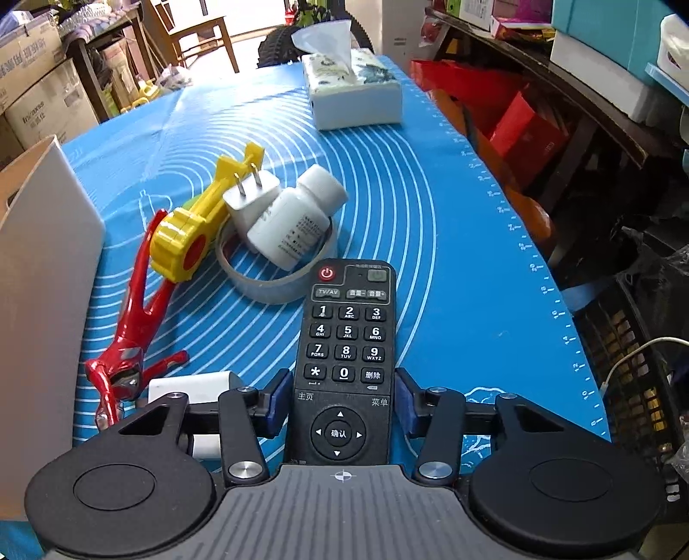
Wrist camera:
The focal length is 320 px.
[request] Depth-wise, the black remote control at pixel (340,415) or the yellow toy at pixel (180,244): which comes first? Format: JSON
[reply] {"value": "black remote control"}
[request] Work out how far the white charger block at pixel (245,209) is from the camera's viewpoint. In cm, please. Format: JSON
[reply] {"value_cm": 18.6}
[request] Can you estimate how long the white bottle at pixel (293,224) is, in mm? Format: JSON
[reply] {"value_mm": 62}
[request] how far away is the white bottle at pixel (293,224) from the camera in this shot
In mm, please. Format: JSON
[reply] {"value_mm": 181}
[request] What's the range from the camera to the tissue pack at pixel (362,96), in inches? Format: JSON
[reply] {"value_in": 10.4}
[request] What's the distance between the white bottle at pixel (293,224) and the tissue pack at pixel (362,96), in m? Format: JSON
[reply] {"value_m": 0.181}
